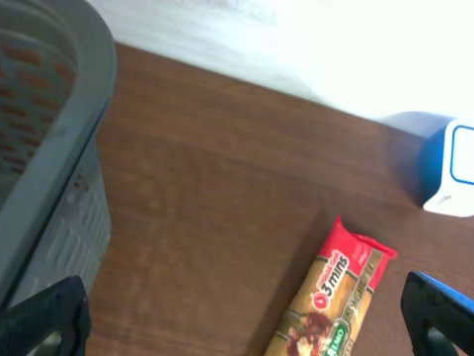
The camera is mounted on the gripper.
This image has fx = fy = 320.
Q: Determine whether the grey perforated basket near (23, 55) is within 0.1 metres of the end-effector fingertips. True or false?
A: false
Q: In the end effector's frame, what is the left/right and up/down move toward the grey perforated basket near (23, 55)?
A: left by 0.157 metres, then up by 0.052 metres
